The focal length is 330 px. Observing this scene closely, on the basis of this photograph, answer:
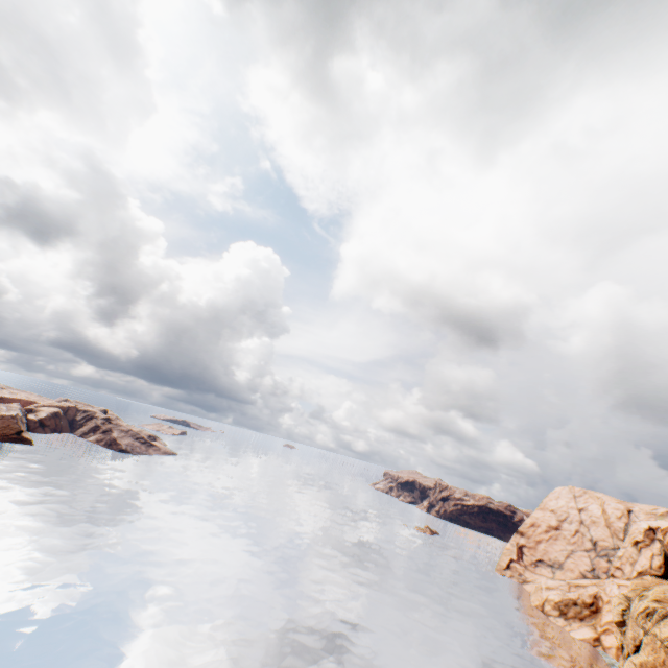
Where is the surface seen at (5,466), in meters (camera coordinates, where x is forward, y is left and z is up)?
(73.69, 72.42, -29.13)

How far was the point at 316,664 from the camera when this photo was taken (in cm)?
3725

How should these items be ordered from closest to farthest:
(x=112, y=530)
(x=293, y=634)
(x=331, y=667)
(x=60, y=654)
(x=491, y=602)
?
(x=60, y=654), (x=331, y=667), (x=293, y=634), (x=112, y=530), (x=491, y=602)

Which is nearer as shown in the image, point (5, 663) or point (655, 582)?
point (5, 663)

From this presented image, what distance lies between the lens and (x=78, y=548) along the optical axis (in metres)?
48.1

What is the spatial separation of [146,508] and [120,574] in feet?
94.4

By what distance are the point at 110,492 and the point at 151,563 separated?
113 ft

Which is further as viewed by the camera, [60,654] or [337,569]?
[337,569]

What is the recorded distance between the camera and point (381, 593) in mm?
59656

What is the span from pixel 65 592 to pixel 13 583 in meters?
5.42

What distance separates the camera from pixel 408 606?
188 feet

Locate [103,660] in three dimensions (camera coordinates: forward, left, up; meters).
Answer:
(30.47, 20.99, -29.75)

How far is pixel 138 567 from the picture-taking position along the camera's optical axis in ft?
155

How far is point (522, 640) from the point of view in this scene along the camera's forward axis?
56062 mm

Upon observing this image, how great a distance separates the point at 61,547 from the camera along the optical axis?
47156mm

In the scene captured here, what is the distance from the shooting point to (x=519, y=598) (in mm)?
76000

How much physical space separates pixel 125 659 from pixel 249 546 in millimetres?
35824

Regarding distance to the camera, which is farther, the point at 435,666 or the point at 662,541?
the point at 662,541

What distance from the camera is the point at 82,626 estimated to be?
3372 centimetres

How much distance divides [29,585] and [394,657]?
44.0 meters

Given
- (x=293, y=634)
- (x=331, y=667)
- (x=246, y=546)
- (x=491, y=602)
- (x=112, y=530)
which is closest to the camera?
(x=331, y=667)

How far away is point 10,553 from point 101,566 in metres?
10.7

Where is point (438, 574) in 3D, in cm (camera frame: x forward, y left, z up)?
(7775, -2442, -5600)
